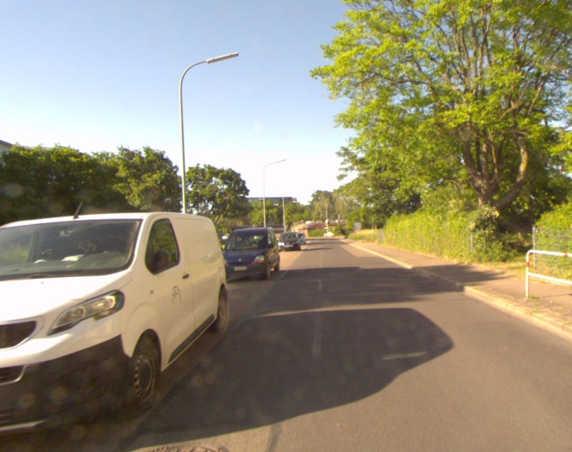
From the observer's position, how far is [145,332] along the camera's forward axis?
14.4ft

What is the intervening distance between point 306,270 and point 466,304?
31.7 ft

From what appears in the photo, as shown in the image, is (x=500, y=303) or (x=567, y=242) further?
(x=567, y=242)

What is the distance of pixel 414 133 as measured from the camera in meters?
15.2

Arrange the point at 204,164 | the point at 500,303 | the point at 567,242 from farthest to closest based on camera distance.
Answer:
the point at 204,164 > the point at 567,242 > the point at 500,303

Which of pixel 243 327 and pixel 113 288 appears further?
pixel 243 327

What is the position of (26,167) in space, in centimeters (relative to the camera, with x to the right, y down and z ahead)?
(-3014, -702, 6059)

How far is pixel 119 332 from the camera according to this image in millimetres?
3928

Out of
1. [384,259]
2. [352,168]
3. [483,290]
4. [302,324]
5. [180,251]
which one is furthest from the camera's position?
[352,168]

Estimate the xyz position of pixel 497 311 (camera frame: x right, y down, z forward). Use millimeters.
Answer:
(4210, 1681, 8171)

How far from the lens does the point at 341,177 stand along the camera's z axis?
41.6 metres

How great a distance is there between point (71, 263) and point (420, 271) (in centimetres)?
1239

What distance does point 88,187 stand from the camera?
200 feet

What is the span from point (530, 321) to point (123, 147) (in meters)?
54.9

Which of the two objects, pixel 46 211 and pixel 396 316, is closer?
pixel 396 316

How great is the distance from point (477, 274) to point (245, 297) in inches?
292

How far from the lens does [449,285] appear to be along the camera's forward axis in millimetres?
11639

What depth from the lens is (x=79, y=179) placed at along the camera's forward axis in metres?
60.6

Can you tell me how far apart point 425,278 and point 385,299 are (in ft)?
16.1

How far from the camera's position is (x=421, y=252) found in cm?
2400

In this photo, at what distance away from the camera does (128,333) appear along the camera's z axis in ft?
13.3

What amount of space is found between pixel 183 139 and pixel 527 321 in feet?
51.1

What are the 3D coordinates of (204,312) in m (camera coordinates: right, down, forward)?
(-1.04, 1.20, 6.44)
